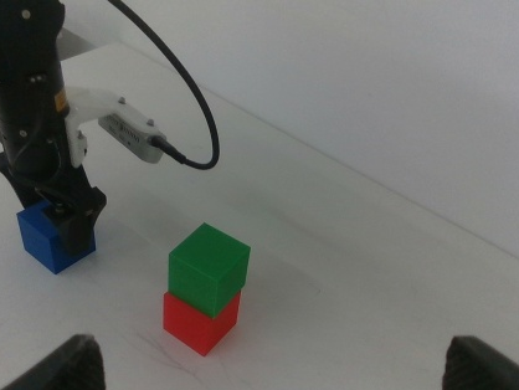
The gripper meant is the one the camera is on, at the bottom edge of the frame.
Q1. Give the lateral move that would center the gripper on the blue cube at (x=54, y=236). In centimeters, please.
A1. left by 18.6

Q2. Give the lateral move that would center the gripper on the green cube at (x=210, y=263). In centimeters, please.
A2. left by 3.5

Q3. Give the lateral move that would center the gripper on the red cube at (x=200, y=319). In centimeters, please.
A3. left by 4.5

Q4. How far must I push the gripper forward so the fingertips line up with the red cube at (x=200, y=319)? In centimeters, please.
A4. 31.8

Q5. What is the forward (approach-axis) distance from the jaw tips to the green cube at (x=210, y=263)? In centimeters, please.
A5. 30.7

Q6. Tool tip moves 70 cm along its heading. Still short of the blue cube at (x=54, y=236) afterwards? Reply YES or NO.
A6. NO.

